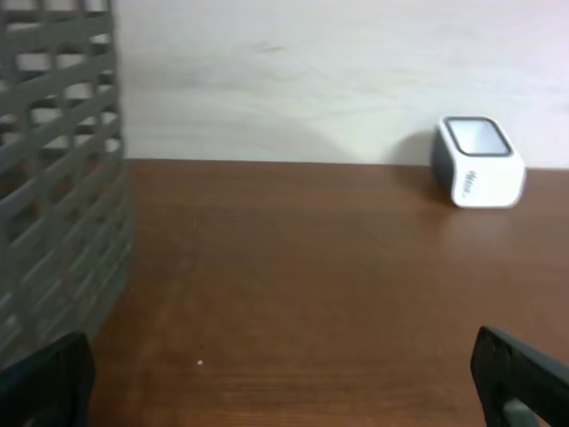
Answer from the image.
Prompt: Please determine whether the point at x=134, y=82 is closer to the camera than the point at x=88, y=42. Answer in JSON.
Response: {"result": false}

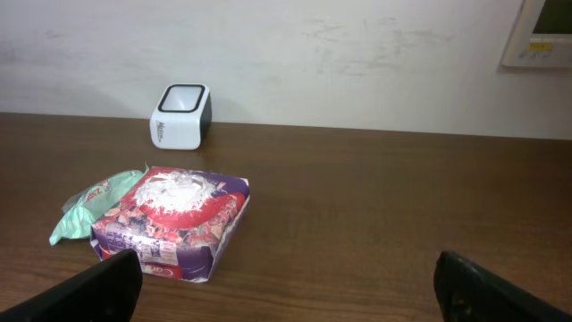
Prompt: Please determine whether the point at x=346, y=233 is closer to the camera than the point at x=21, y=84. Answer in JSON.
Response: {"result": true}

